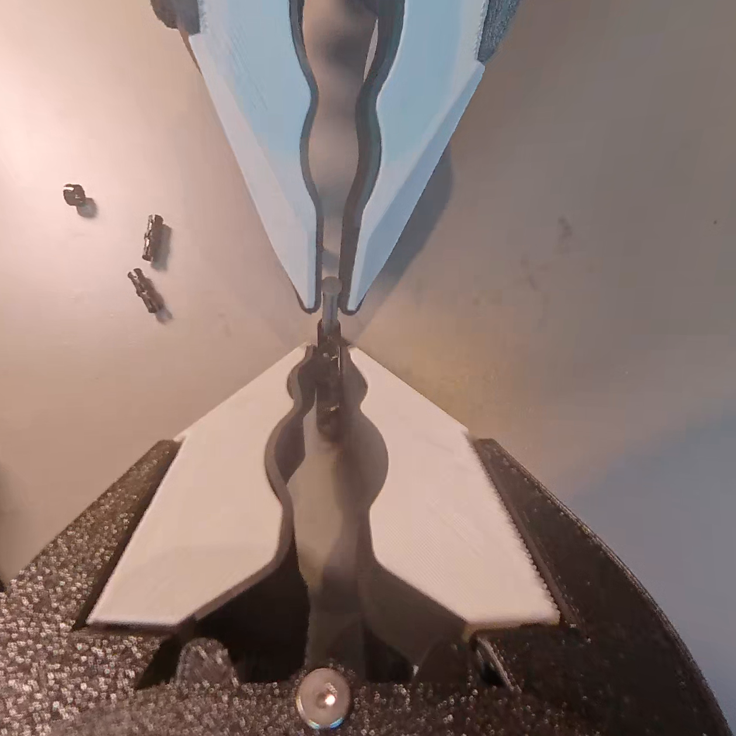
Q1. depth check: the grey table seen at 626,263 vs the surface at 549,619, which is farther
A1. The grey table seen at 626,263.

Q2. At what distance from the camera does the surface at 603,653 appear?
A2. 60 mm.

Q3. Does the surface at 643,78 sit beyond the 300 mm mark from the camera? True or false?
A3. False.

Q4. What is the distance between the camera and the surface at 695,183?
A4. 174 mm.

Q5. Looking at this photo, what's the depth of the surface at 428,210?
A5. 171 mm.

